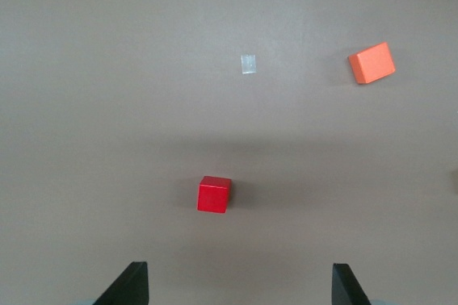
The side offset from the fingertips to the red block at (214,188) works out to 0.07 meters to the left.
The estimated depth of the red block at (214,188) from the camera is 0.53 meters.
